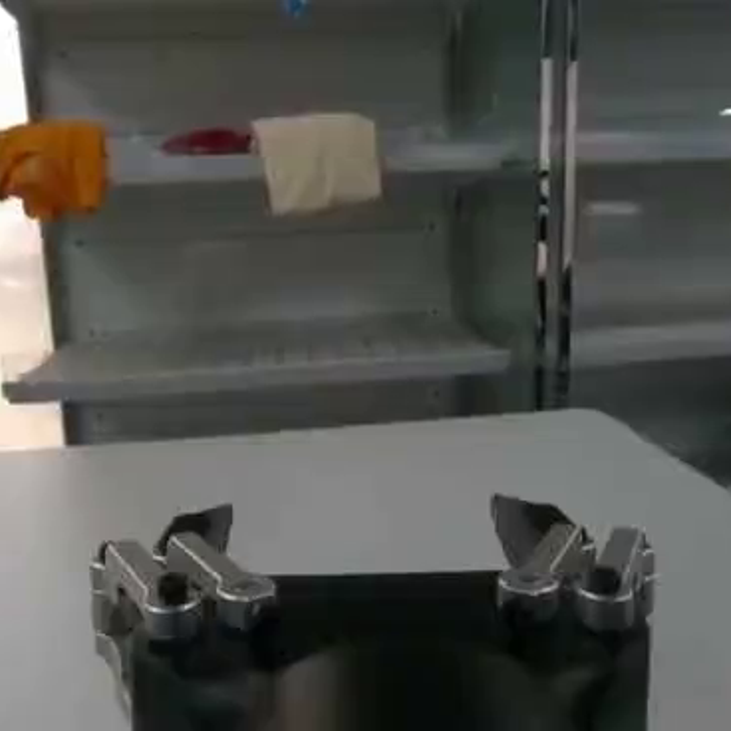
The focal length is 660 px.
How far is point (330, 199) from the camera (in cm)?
112.2
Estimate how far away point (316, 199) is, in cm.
111.9
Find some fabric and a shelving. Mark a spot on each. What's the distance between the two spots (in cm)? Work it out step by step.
Fabric: at (318, 147), depth ≈ 110.4 cm
Shelving: at (412, 346), depth ≈ 127.2 cm
Offset across the image ≈ 36.8 cm
Depth offset = 127.2 - 110.4 = 16.8 cm
Distance = √(offset across the image² + depth offset²) = √(36.8² + 16.8²) = 40.5 cm
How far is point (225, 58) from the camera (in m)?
1.430
